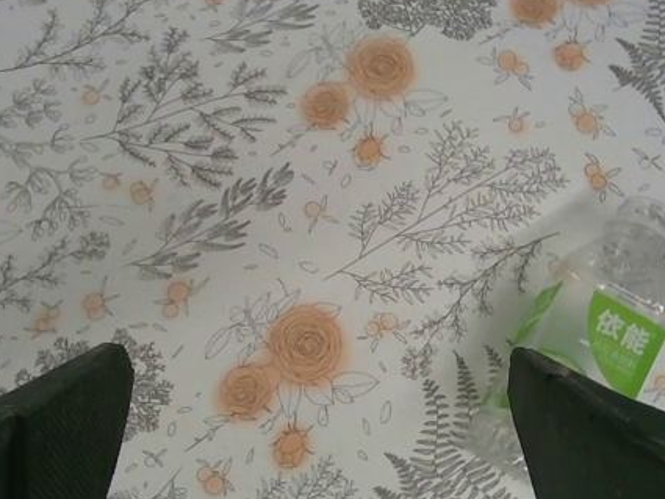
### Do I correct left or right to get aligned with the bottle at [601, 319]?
right

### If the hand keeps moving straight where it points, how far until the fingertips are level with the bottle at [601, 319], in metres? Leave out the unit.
0.093

